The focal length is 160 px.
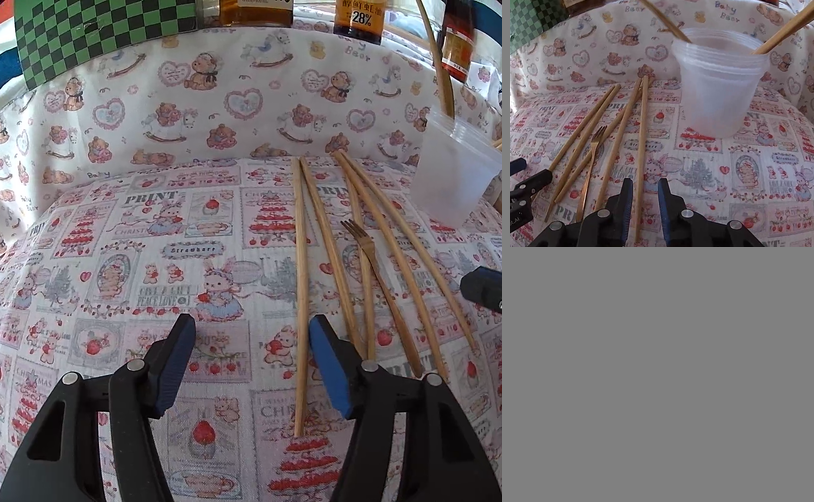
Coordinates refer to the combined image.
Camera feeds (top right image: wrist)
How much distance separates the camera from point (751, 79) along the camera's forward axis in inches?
4.51

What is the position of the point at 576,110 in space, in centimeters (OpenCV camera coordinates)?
(-14.1, -2.4, 23.9)

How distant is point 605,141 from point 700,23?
20.7 centimetres

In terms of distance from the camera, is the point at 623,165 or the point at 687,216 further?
the point at 623,165

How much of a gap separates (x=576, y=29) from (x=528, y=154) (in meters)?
0.217

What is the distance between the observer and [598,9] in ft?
0.591

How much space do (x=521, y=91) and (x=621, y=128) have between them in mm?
341

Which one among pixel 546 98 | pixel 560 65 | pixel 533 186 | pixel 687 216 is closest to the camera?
pixel 687 216

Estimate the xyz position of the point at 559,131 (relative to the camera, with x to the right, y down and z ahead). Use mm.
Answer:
(-157, 9, 208)

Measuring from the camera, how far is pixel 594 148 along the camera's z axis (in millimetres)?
175

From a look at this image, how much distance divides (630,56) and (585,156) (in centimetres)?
17.1

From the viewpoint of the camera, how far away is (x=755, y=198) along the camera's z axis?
0.121 m

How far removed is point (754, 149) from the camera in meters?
0.160

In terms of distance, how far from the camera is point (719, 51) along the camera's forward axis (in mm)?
102

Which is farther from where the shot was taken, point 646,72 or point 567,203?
point 646,72

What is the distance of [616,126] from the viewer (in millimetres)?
204

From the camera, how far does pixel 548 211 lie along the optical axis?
12.0 cm
